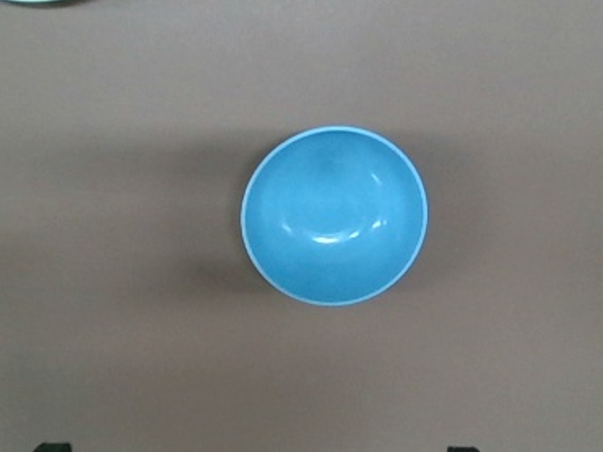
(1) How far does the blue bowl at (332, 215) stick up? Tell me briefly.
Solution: It stands 4 centimetres high.
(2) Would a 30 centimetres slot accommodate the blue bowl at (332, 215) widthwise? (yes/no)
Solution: Yes
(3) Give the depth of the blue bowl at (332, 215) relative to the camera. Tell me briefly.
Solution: 50 centimetres from the camera.
